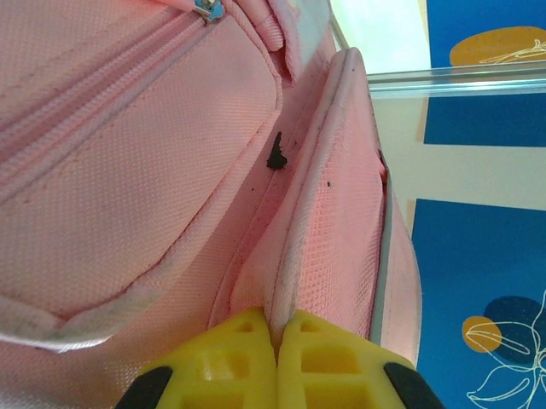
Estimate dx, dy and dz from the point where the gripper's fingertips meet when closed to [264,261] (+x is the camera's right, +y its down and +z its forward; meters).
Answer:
(-0.004, -0.018, 0.002)

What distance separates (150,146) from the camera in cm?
8.5

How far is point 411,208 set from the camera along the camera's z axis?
65.9cm

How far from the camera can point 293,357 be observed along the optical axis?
0.066 metres

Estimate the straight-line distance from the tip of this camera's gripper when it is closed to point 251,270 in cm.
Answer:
1.8

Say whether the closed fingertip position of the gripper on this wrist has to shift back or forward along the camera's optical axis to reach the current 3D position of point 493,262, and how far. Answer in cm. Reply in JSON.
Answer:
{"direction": "forward", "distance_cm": 49.7}

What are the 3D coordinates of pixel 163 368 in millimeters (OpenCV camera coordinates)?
(-21, 31, 63)

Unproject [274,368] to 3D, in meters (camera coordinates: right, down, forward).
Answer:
(0.000, 0.031, 0.063)

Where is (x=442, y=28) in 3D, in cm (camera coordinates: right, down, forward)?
(26.8, -27.7, 52.7)

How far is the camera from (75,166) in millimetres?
72

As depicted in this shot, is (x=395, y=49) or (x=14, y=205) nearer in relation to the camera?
(x=14, y=205)

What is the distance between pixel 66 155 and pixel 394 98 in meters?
0.731

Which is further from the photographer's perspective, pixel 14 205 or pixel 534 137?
pixel 534 137

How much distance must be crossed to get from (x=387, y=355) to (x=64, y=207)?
7.3cm

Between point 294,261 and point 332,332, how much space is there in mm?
21

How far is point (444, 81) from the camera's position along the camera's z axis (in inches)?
25.44

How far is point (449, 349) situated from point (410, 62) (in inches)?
21.16

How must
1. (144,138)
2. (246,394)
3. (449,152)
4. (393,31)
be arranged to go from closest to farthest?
(246,394)
(144,138)
(393,31)
(449,152)

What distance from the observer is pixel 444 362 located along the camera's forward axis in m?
0.599

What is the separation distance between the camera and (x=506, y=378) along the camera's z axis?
559 millimetres

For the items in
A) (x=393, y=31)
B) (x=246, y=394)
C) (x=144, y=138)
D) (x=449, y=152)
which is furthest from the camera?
(x=449, y=152)

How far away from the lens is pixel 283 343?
0.235 feet

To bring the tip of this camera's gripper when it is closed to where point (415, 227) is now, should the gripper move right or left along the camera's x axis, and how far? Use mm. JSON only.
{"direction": "right", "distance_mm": 275}

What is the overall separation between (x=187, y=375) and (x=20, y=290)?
3.7 cm

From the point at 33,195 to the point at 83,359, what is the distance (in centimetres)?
3.9

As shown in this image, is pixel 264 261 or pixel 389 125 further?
pixel 389 125

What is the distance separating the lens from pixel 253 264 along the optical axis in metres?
0.099
